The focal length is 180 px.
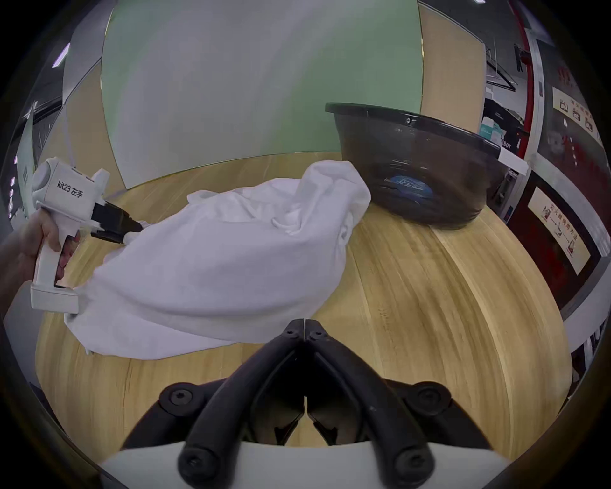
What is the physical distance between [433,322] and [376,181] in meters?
0.20

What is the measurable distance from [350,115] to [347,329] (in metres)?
0.24

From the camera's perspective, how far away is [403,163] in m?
0.19

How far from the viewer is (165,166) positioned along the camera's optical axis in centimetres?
47.6

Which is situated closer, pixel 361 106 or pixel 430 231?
pixel 361 106

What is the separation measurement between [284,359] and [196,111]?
2.086 ft

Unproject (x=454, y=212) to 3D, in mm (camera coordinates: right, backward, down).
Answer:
(215, -200, -46)

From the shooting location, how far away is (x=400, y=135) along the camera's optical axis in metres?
0.16

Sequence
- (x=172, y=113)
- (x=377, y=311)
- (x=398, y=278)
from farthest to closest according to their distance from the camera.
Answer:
(x=172, y=113) → (x=398, y=278) → (x=377, y=311)

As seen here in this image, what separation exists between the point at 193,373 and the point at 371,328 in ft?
0.54

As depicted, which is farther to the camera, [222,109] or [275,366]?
[222,109]

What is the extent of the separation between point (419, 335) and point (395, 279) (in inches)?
2.62

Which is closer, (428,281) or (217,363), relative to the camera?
(217,363)

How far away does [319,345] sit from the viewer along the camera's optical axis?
0.247ft

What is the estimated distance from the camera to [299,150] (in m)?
0.51

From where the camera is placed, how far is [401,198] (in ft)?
0.74

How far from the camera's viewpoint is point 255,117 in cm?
42.7

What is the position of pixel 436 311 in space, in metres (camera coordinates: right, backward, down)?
(0.132, -0.144, 0.067)

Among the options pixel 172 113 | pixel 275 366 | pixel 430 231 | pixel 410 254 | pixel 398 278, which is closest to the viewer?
pixel 275 366

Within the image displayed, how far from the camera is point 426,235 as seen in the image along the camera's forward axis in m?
0.23

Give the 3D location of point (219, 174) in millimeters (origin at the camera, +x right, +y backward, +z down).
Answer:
(-229, -422, -185)

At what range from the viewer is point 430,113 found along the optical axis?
1.386 ft

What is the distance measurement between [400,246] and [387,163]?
0.357ft
